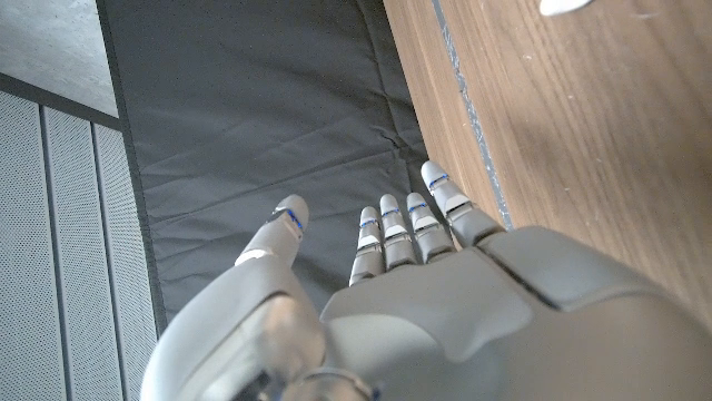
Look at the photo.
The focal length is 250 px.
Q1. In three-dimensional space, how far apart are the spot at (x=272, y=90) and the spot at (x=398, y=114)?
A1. 33.7cm

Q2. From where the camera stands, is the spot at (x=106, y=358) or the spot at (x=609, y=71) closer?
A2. the spot at (x=609, y=71)

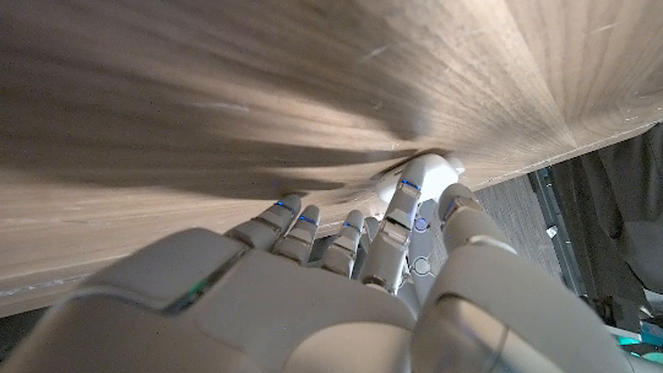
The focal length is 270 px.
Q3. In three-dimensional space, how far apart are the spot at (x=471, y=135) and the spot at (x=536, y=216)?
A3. 208.2cm

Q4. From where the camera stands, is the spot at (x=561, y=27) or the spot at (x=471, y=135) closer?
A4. the spot at (x=561, y=27)

